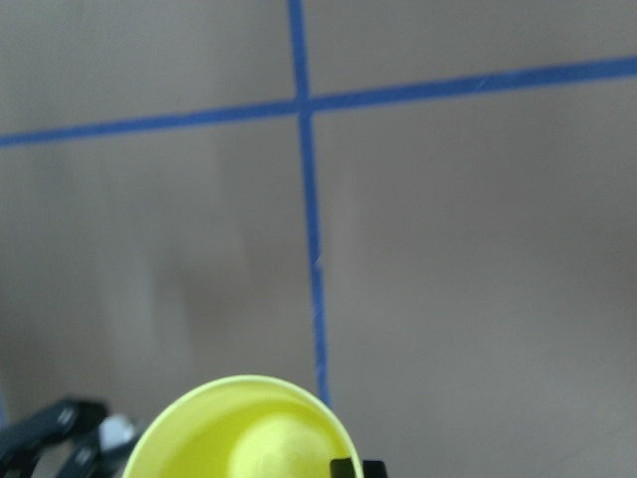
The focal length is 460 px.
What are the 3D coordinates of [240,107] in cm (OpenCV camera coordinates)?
(-5.4, -9.0, 31.5)

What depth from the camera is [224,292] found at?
358 mm

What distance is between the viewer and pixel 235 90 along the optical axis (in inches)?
12.35

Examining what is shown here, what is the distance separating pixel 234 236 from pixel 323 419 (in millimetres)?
188

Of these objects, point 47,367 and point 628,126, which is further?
point 47,367

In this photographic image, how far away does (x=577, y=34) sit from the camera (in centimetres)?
23.6

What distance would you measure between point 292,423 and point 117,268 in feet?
0.840

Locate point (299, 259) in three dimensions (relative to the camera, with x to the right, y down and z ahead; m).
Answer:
(-0.014, 0.016, 0.327)

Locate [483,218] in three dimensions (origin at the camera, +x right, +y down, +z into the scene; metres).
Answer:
(0.099, -0.011, 0.275)

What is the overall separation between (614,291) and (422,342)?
0.116m

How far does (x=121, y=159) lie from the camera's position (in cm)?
36.3

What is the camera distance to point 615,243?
0.829ft

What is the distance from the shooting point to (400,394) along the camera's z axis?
0.323 metres

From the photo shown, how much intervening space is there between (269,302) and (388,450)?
0.459 ft

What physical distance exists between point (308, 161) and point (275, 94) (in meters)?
0.050

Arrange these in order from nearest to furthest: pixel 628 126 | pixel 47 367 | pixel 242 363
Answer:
pixel 628 126 < pixel 242 363 < pixel 47 367

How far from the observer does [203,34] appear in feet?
1.026

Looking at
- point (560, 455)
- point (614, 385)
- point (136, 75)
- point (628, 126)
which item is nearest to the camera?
point (628, 126)

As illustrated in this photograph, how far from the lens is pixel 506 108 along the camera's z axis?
0.257 m

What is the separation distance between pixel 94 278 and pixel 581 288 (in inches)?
14.89

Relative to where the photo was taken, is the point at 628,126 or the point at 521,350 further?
the point at 521,350

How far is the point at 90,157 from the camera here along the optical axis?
375mm

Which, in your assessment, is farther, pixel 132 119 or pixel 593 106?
pixel 132 119
